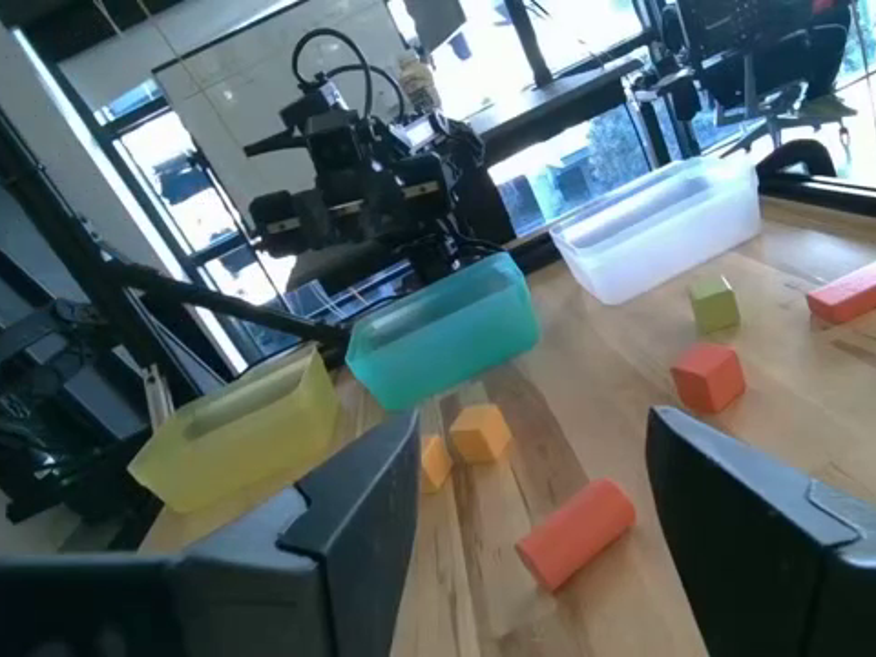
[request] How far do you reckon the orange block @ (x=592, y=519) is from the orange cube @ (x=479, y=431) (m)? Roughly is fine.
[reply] 0.14 metres
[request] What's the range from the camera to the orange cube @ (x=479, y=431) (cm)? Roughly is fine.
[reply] 43 centimetres
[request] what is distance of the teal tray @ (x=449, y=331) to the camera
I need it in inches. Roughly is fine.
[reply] 22 inches
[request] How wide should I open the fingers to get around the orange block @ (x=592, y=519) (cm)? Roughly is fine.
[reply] 3 centimetres
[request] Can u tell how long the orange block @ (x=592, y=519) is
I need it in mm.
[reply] 63 millimetres
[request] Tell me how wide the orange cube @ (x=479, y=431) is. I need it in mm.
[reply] 41 millimetres
